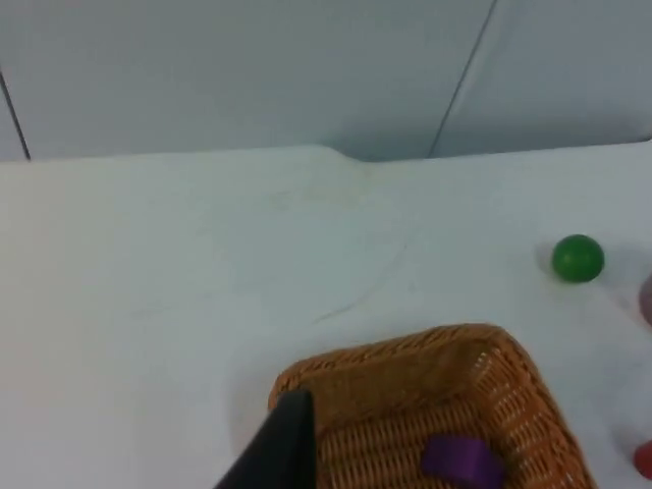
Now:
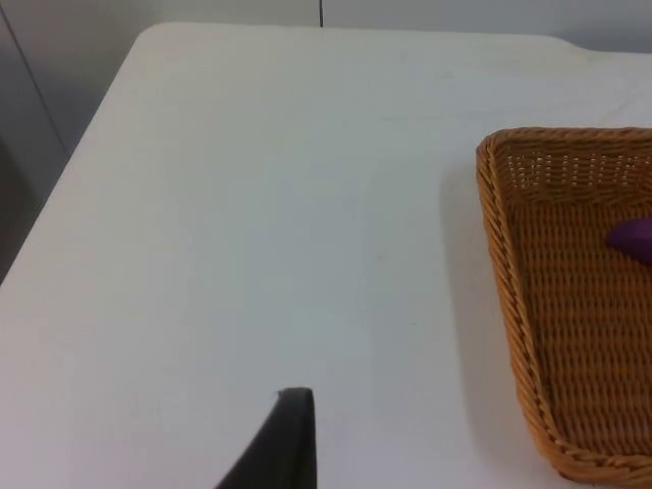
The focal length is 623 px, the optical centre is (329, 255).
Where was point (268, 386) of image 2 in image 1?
out of view
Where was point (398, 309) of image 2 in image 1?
out of view
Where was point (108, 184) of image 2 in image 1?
out of view
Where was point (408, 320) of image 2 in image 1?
out of view
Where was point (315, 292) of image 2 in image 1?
out of view
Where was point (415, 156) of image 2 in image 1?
[191, 370]
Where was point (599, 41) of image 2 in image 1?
[372, 148]
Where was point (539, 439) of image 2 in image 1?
out of view
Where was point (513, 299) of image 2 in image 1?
out of view
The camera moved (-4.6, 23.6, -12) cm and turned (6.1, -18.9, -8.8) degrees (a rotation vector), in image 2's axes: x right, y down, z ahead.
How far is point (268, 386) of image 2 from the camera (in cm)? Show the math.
Match in image 1: out of view, so can't triangulate
Estimated depth ≈ 44.8 cm
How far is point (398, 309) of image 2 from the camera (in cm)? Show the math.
Match in image 1: out of view, so can't triangulate
Estimated depth ≈ 49.1 cm
